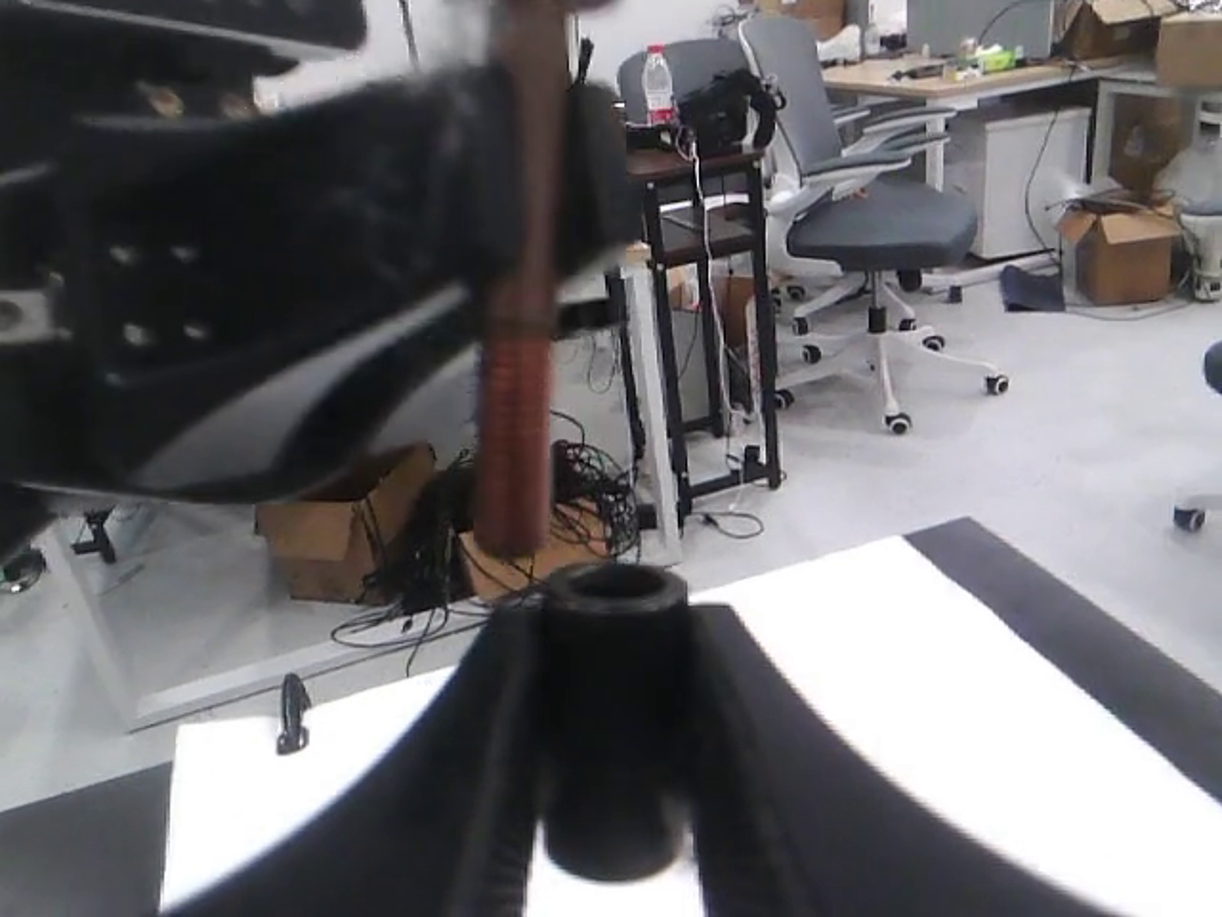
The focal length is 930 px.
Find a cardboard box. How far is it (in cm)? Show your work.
Position in the image: (1121, 243)
Opposite edges: (1117, 201), (1125, 302)
Size in the image = √((1125 − 1117)² + (302 − 201)²) = 101 px
True size ≈ 34.6 cm
Distance from the camera = focal length × true size / size in the image = 930 × 34.6 / 101 = 318.6 cm
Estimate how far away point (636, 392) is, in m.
2.11
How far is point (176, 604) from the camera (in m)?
2.27
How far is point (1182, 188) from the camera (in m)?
3.26
